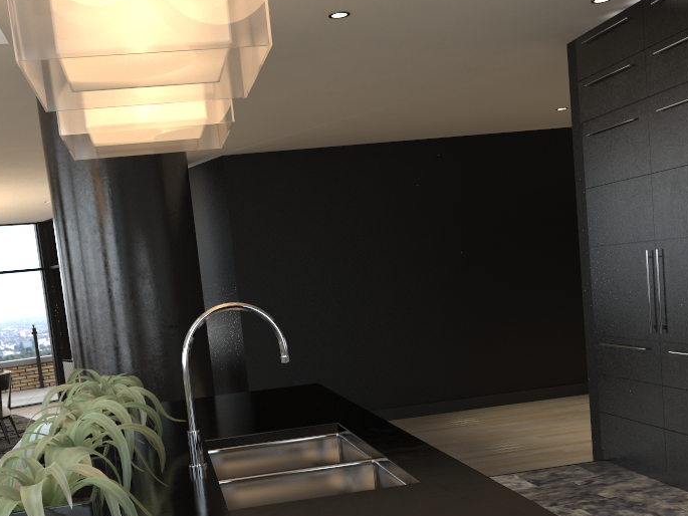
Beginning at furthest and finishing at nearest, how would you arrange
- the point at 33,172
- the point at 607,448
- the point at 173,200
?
the point at 33,172
the point at 607,448
the point at 173,200

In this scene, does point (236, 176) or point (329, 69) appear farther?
point (236, 176)

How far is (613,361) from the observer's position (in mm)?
5208

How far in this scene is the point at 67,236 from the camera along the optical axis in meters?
4.57

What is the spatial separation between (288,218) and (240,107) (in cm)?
239

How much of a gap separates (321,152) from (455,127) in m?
1.28

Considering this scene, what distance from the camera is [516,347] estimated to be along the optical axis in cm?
914

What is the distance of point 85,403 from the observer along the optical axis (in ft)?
7.34

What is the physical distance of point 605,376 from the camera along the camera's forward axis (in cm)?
531

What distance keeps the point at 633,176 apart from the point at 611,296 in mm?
713

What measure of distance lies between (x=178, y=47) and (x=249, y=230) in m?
6.65

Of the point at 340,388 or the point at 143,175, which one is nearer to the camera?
the point at 143,175

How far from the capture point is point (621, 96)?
4984mm

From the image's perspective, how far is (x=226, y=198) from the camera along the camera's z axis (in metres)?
8.58

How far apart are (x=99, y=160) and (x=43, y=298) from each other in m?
9.49

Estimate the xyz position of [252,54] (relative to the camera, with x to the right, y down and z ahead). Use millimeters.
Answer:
(-230, -501, 2306)

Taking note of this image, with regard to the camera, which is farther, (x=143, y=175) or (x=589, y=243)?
(x=589, y=243)

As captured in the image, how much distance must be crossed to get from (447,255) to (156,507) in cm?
731

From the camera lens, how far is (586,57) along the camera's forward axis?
533 cm

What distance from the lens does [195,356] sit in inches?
192

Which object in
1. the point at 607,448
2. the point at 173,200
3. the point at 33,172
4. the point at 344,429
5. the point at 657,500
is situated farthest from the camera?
the point at 33,172

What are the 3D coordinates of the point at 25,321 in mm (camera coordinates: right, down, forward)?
(-4805, 948, 13216)

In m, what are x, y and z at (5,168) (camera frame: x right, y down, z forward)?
(-2.98, -0.78, 7.89)
